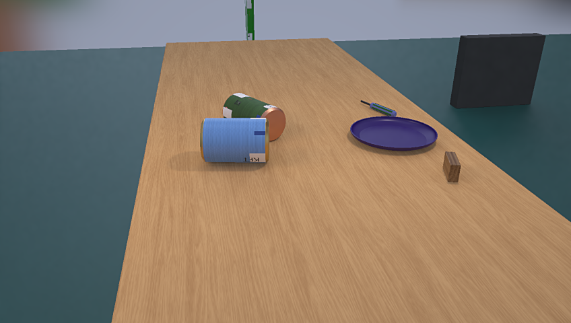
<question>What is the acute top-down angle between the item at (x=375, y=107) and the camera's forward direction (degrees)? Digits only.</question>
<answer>33</answer>
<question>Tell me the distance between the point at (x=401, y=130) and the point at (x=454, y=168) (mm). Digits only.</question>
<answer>215</answer>
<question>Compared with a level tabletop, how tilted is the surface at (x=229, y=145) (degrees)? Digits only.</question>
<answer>80</answer>
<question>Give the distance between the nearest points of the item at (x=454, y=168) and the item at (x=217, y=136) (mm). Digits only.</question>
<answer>286</answer>
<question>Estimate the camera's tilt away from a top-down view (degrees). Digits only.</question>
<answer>65</answer>
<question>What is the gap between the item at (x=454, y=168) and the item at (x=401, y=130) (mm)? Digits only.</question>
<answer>60</answer>
